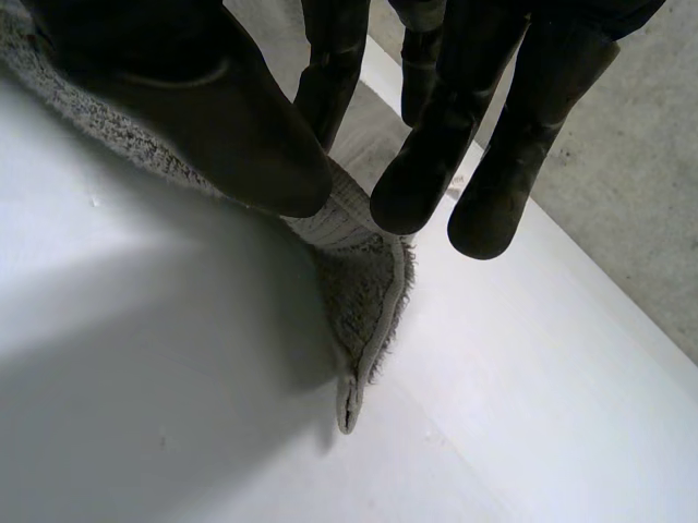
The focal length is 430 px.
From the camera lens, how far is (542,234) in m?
0.537

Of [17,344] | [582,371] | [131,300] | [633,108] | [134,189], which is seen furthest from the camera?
[633,108]

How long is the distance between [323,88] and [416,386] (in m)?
0.133

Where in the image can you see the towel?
(365, 283)

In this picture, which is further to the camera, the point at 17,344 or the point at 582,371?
the point at 582,371

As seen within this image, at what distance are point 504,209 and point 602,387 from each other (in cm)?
28.9

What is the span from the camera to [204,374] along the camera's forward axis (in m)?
0.135

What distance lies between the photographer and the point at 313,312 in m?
0.179

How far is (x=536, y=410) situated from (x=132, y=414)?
219mm

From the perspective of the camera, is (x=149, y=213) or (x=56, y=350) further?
(x=149, y=213)

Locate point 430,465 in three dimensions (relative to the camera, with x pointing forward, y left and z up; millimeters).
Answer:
(170, -34, -83)

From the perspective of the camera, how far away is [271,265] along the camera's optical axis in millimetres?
181

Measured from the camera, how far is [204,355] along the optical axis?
0.457 ft

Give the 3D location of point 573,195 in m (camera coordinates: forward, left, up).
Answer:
(0.620, -0.331, 0.091)

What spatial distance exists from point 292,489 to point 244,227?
10.5cm

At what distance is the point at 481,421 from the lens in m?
0.209

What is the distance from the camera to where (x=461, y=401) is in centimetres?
21.1

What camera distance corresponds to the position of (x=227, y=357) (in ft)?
0.472
